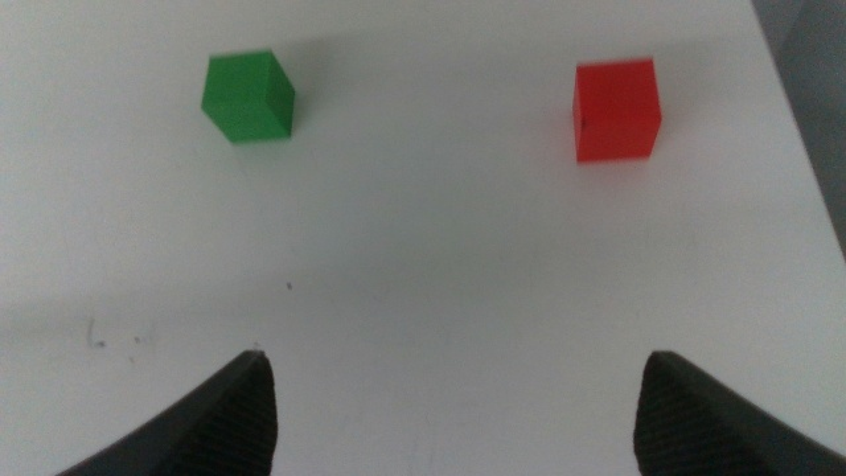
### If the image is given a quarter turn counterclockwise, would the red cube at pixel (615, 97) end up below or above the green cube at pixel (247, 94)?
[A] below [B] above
B

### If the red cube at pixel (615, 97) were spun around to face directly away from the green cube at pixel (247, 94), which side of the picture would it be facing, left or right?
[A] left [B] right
B

